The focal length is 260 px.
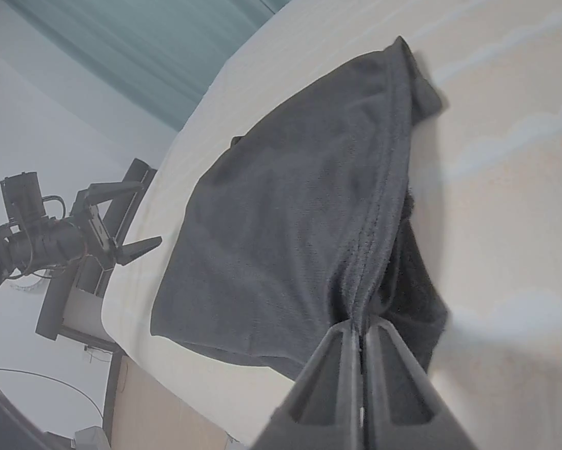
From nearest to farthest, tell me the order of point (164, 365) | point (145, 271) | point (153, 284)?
1. point (164, 365)
2. point (153, 284)
3. point (145, 271)

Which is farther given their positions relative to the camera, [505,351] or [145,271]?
[145,271]

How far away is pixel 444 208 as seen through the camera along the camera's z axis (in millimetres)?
105

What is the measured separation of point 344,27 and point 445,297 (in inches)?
14.43

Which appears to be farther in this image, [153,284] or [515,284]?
[153,284]

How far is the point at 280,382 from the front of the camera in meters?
0.143

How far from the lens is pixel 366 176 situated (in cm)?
13.4

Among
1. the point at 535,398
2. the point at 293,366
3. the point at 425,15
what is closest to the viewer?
the point at 535,398

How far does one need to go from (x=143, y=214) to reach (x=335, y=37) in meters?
0.780

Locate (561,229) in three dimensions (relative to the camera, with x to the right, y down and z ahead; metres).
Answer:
(0.097, 0.006, 0.061)

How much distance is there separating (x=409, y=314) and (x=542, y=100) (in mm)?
119

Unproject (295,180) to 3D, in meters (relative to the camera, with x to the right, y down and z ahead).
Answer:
(0.009, -0.031, 0.186)

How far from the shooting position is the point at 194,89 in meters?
2.072

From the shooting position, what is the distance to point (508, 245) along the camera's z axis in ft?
0.250

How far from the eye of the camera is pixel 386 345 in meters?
0.072

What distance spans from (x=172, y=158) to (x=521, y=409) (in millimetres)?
1010

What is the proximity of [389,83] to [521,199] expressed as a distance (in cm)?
10.6

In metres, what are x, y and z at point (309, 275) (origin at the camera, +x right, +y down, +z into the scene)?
(0.014, 0.027, 0.139)

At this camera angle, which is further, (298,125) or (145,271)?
(145,271)

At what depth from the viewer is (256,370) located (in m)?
0.161

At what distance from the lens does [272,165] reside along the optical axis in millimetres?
222

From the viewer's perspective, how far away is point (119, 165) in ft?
8.159

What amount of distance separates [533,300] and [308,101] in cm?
19.8
